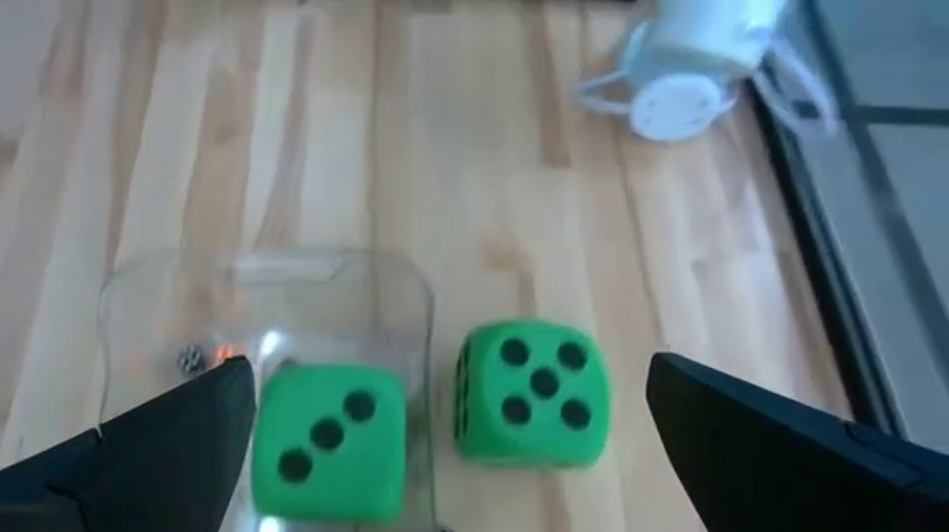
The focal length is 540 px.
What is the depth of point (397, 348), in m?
0.38
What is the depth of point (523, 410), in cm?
29.2
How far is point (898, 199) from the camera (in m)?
0.52
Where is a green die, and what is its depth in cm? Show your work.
Pixel: (330, 420)
Endpoints: (328, 365), (328, 519)
Apparent span = 519 − 365 = 154 px
True span ≈ 7.6 cm
Distance from the camera = focal length × true span ÷ apparent span = 540 × 7.6 ÷ 154 = 26.6 cm
